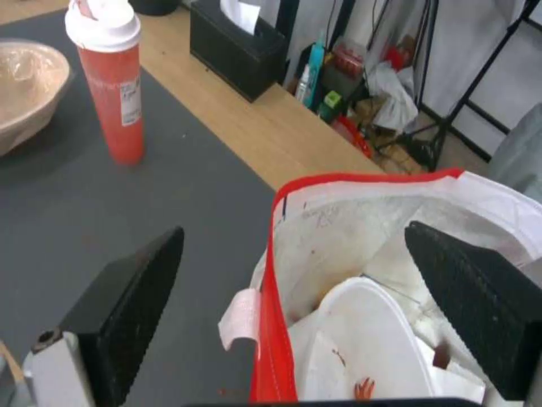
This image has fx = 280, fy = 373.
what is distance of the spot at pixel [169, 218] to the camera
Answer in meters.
0.461 m
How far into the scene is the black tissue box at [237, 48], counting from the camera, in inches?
24.3 in
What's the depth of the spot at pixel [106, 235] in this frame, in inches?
16.5 in
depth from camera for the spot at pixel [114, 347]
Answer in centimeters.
7.5 cm
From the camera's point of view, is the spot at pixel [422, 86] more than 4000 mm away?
No
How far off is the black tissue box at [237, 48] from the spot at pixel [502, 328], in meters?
0.634 m
